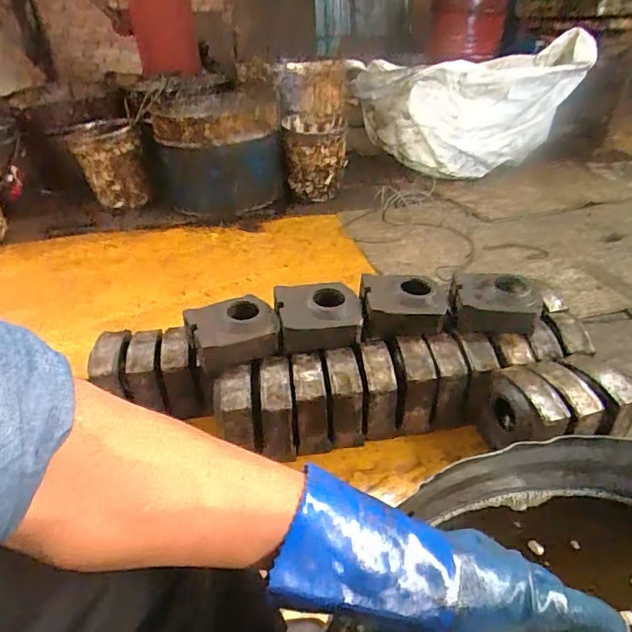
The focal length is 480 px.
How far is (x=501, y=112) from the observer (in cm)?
241.5

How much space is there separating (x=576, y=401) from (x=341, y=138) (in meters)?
1.46

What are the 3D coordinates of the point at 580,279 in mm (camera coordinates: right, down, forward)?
(920, -128, 1676)

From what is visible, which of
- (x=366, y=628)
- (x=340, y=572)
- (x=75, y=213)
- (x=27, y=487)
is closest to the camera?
(x=27, y=487)

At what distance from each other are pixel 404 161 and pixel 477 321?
5.945 ft

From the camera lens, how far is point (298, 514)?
0.30m

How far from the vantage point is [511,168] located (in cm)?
255.9

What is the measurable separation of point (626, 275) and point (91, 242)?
2040mm

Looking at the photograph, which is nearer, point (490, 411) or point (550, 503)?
point (550, 503)

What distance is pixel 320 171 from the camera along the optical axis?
2226 mm

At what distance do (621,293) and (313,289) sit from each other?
110.1 cm

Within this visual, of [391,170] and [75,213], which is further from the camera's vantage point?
[391,170]

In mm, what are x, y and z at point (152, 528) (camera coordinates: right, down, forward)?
(-92, 120, 272)

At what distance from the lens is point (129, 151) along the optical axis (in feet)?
6.85

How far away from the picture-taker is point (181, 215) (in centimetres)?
215.2

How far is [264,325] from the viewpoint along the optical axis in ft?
3.33

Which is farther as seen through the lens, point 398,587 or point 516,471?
point 516,471

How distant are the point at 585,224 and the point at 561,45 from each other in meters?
0.97

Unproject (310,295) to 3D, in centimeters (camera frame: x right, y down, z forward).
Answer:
(-1.2, -4.7, 111.7)

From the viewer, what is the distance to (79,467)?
0.26 meters

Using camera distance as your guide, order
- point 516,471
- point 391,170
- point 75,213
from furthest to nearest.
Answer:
point 391,170 > point 75,213 > point 516,471

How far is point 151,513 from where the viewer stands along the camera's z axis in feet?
0.89

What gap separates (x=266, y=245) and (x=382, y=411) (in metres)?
1.13
